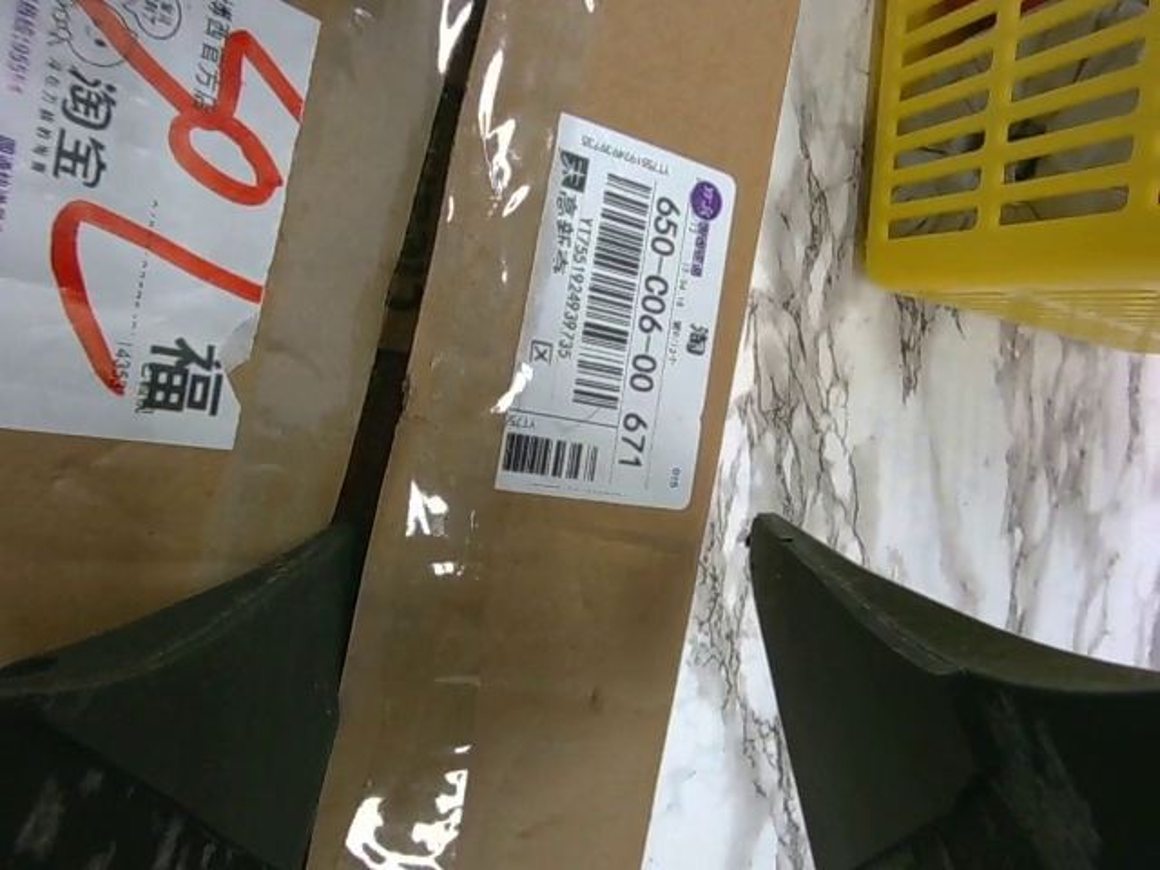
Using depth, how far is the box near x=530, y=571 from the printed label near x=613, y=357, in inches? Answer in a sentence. Measured in 3D, the distance from the box near x=530, y=571 to the printed label near x=613, y=357 is 1.8 in.
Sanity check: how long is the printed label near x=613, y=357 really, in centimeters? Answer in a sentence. Lengthwise, the printed label near x=613, y=357 comes in at around 7.3 cm.
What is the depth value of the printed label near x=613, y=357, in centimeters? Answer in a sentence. From where the picture was taken, the printed label near x=613, y=357 is about 14.5 cm away.
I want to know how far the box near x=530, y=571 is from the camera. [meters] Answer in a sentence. The box near x=530, y=571 appears at a camera distance of 0.138 m.
